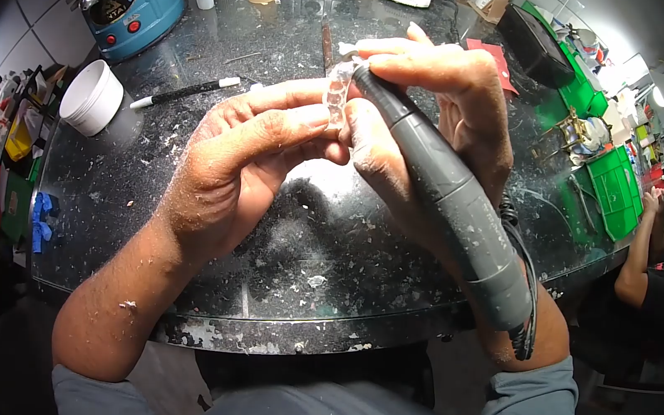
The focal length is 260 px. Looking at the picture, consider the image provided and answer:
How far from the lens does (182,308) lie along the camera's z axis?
19.6 centimetres

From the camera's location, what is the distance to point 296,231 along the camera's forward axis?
0.223 metres

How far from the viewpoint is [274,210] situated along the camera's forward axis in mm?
226

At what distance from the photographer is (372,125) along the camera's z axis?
0.344 feet

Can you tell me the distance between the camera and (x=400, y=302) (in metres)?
0.220

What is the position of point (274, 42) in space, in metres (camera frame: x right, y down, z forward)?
(-0.077, -0.217, 0.279)

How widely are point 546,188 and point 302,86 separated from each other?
14.12 inches

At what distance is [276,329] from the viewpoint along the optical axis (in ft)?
0.664

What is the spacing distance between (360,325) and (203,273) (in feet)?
0.490

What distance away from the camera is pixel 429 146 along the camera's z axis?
96 mm

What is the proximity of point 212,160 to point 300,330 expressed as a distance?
16.4 centimetres

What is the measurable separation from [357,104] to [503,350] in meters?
0.247

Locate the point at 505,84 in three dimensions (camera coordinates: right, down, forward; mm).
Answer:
(274, -199, 303)

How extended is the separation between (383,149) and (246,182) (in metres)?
0.100

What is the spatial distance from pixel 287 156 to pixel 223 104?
0.066m

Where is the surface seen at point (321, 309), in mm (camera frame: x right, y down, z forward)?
(-10, 88, 210)

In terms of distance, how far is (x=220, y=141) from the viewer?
10.7 cm

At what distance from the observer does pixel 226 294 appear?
0.666 feet
